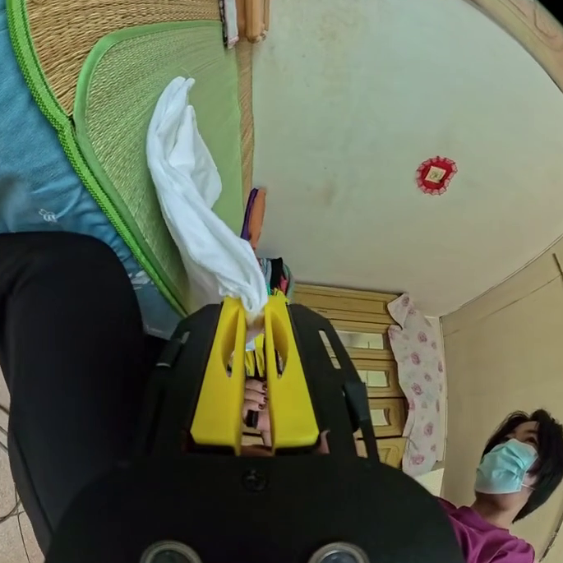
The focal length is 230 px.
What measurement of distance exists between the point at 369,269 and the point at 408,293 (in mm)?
826

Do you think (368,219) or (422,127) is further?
(368,219)

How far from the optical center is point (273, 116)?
1.213 meters

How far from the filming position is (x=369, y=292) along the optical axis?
2.894 meters

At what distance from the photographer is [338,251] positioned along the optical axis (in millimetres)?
2322

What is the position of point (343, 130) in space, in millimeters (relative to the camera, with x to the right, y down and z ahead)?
(406, -937, 1254)

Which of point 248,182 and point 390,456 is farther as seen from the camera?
point 390,456

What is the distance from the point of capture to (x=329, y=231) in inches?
82.38

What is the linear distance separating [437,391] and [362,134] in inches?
109.97

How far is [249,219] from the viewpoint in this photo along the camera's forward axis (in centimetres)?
152.0

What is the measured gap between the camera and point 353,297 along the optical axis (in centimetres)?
283.7

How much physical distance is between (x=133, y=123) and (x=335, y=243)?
2129 millimetres

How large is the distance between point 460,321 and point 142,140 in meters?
4.170

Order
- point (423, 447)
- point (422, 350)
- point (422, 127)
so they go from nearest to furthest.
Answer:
1. point (422, 127)
2. point (423, 447)
3. point (422, 350)

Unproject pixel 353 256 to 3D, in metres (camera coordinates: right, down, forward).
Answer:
(0.763, -0.265, 2.384)

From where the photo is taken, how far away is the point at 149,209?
31.1 cm

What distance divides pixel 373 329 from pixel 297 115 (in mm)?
2345

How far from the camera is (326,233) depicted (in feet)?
6.973

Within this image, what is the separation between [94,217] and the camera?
0.218 m

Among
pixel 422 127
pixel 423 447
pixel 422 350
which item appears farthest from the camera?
pixel 422 350

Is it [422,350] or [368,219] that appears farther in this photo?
[422,350]

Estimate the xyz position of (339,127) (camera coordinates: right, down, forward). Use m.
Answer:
(0.379, -0.947, 1.245)

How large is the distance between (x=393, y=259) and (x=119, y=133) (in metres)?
2.542
